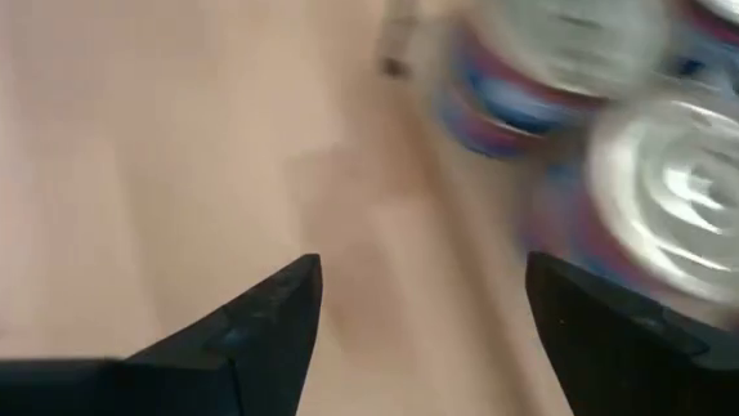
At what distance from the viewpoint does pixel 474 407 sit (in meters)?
0.248

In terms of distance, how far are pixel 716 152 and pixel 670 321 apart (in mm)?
134

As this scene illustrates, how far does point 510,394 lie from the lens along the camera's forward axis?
0.827 feet

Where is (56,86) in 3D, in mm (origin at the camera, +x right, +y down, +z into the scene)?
(-195, -75, 264)

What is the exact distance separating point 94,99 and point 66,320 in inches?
5.25

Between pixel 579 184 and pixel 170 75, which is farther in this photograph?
pixel 170 75

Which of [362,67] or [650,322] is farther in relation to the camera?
[362,67]

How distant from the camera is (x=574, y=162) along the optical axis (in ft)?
0.546

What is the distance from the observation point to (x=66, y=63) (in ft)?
0.879

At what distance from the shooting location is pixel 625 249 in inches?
5.96

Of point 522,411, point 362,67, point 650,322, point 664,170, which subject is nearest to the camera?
point 650,322

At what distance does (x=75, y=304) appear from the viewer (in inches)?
9.33

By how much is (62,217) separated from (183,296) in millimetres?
85

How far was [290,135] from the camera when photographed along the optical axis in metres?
0.274

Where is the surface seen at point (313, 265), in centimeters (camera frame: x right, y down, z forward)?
(-1.3, 1.4, 10.2)

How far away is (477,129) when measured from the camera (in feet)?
0.689

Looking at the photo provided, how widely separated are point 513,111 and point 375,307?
0.459 ft

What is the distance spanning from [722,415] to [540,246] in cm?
16.2

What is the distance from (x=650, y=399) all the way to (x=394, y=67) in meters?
0.266

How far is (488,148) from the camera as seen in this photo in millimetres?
225

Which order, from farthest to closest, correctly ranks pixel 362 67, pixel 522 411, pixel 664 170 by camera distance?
pixel 362 67, pixel 522 411, pixel 664 170

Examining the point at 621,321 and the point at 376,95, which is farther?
the point at 376,95

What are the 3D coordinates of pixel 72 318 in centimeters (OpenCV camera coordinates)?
(-16.5, 6.2, 23.5)
